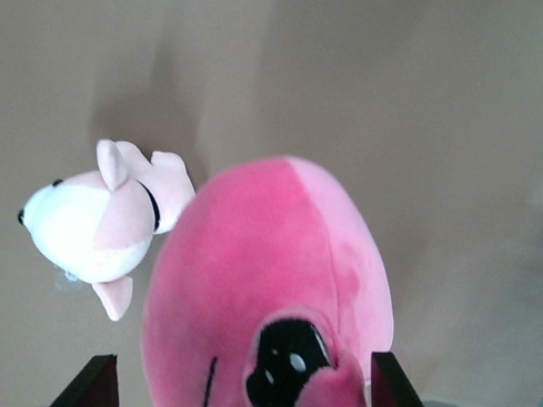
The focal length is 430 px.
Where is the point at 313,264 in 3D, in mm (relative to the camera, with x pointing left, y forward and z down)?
(-17, 178, 25)

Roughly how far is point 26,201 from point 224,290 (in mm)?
440

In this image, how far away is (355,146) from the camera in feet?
1.761

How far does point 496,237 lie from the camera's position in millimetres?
608

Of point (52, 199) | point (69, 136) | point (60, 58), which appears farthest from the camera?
point (69, 136)

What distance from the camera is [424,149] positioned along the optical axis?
547 millimetres

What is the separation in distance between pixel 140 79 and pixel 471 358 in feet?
2.127

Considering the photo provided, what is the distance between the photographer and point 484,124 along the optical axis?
54.3 centimetres

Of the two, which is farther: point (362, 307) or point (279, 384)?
point (362, 307)

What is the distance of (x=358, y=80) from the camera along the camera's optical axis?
1.659 ft

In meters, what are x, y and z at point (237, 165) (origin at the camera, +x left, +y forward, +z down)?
(0.042, 0.529, -0.046)

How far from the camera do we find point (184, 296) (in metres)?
0.183

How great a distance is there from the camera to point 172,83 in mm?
485

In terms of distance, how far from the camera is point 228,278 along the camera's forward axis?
0.179 metres

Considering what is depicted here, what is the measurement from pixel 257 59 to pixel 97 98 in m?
0.185

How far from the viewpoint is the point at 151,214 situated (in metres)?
0.416

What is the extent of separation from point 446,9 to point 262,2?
0.691ft

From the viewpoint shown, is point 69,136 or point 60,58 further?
point 69,136

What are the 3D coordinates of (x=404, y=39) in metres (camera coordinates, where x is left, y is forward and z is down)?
(-0.154, 0.493, -0.190)

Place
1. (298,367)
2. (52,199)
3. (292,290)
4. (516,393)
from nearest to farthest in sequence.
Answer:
1. (298,367)
2. (292,290)
3. (52,199)
4. (516,393)

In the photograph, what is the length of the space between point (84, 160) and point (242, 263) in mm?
393

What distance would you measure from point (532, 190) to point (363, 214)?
23.9cm
